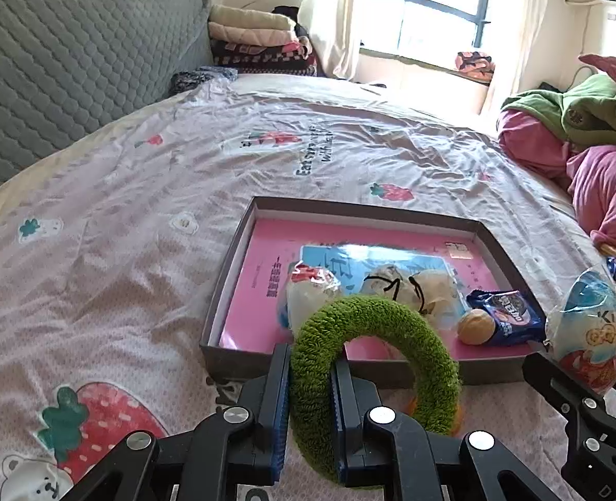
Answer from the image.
The surface at 437,73 is at a depth of 241.8 cm.
From where the picture was taken, the surface at 403,120 is about 84.8 cm away.
The image puts the surface at 170,82 at a depth of 111.3 cm.
By my estimate, the surface at 404,374 is 20.7 cm from the camera.
Checking the surface at 509,69 against the surface at 387,291, the one with less depth is the surface at 387,291.
From the lens, the surface at 133,419 is about 16.5 cm away.
